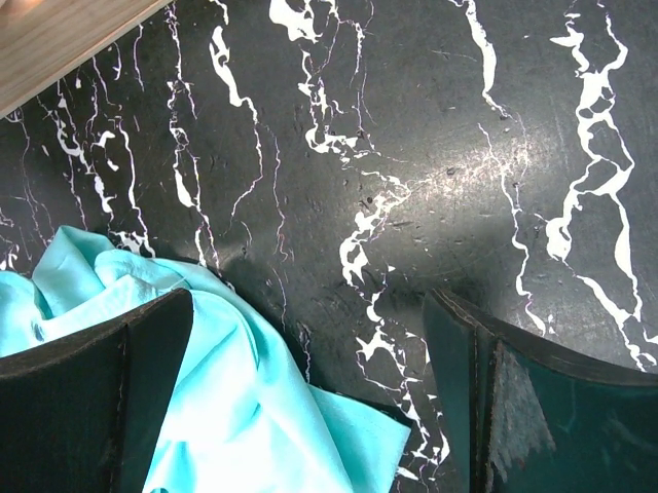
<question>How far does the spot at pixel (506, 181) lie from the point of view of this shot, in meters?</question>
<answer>0.204</answer>
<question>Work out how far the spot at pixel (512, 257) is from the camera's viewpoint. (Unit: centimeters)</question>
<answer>20.6</answer>
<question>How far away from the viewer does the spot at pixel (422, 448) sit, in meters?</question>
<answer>0.229</answer>
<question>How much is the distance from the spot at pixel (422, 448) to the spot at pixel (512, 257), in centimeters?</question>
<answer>11.9</answer>
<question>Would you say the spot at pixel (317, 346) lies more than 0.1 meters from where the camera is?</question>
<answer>yes</answer>
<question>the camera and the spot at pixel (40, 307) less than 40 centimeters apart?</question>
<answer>yes</answer>
